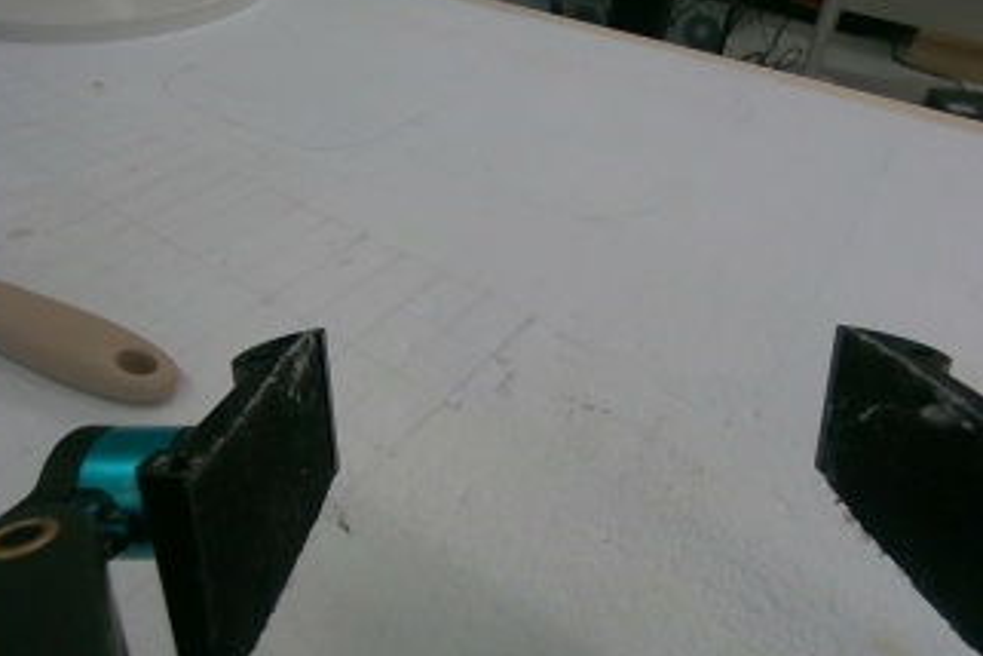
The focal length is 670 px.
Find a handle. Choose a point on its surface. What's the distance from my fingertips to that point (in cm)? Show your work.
Where the fingertips would meet: at (560, 381), depth ~ 11.2 cm
Handle: at (41, 332), depth ~ 19.3 cm
Forward = object depth - fingertip depth = 19.3 - 11.2 = 8.1 cm
Right of the fingertips ~ -14.5 cm
Down from the fingertips ~ -0.9 cm
Straight-line distance = sqrt(forward**2 + right**2 + down**2) = sqrt(8.1**2 + (-14.5)**2 + (-0.9)**2) = 16.6 cm
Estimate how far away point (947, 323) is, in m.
0.230
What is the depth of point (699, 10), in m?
1.569
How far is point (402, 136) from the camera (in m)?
0.320
